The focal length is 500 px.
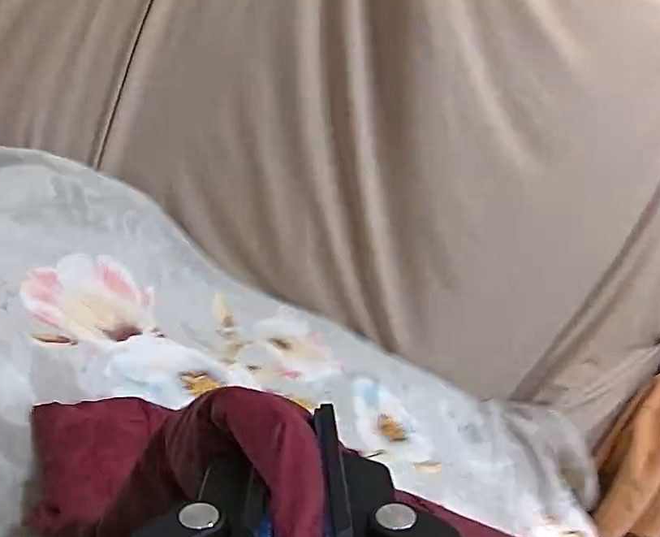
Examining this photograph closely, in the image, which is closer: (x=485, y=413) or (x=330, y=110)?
(x=330, y=110)

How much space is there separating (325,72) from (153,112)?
0.28 metres

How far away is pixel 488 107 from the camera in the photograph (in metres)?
0.78

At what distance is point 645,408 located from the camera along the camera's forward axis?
1.06 m

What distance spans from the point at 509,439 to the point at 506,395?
0.15m

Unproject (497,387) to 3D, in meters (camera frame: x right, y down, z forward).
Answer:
(0.415, 0.288, 1.161)

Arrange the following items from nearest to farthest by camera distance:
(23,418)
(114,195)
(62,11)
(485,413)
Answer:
(23,418)
(62,11)
(114,195)
(485,413)

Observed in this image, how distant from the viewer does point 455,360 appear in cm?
108.1

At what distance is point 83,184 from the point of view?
28.97 inches

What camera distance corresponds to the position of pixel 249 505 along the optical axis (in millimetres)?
78

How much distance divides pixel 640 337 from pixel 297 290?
897 mm

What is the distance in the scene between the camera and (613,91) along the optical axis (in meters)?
0.81

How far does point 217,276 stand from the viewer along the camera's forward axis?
89.9cm

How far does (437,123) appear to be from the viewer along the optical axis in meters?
0.78

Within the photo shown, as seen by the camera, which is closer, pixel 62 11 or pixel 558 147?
pixel 62 11

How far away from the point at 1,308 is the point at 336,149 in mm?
556

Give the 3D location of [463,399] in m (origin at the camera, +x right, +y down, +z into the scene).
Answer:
(0.315, 0.299, 1.108)

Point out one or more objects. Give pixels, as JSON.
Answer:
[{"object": "maroon puffer jacket", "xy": [170, 459]}]
